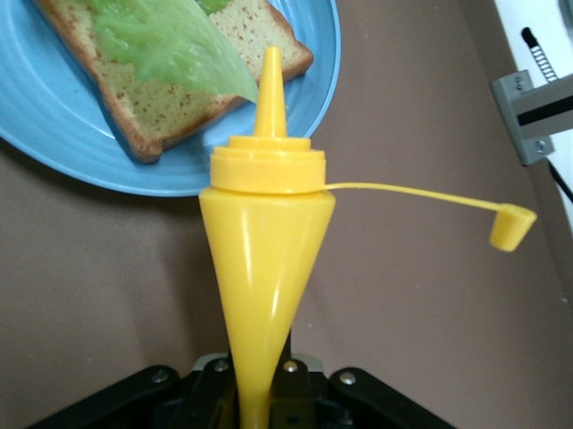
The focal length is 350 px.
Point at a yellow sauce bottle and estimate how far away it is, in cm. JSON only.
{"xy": [267, 207], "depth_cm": 9.3}
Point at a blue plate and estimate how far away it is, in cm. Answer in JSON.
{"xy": [52, 120], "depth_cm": 16.1}
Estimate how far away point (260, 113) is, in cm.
10.6
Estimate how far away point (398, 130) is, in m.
0.26
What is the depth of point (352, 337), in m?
0.23
